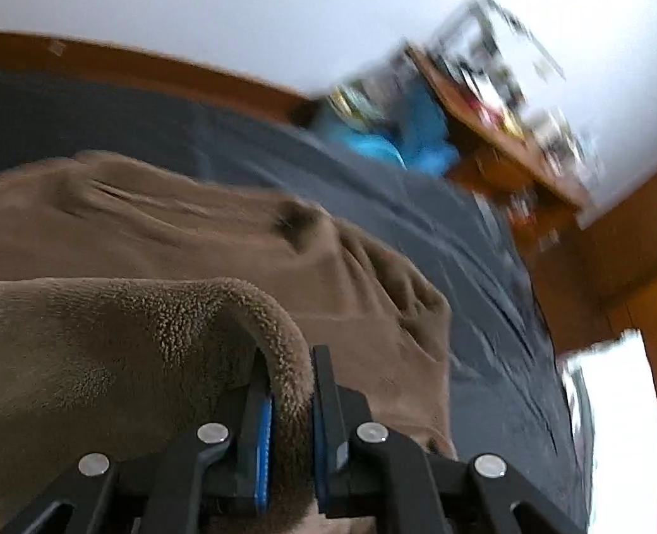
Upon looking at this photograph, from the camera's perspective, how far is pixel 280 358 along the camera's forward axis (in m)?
0.096

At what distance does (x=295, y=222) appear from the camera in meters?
0.367

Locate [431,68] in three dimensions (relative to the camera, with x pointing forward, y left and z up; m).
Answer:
(1.527, -0.481, 0.875)

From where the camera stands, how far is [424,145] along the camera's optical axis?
1592mm

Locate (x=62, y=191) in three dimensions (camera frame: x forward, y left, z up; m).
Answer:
(0.239, 0.201, 0.056)

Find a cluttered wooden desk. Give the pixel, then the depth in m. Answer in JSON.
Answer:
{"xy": [497, 136], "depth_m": 1.550}

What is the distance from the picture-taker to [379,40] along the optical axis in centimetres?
153.0

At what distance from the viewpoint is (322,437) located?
7.7cm

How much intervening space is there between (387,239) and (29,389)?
40.4cm

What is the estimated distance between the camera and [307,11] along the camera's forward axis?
1334 millimetres

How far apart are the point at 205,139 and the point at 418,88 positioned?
146.0 centimetres

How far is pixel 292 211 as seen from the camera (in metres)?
0.369

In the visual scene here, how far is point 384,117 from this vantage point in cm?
166.2

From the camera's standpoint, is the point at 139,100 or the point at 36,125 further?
the point at 139,100

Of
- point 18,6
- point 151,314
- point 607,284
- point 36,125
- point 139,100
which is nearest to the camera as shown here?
point 151,314

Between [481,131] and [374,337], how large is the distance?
4.611ft

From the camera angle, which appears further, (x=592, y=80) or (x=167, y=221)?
(x=592, y=80)

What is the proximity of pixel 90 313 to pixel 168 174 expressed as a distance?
0.702 ft
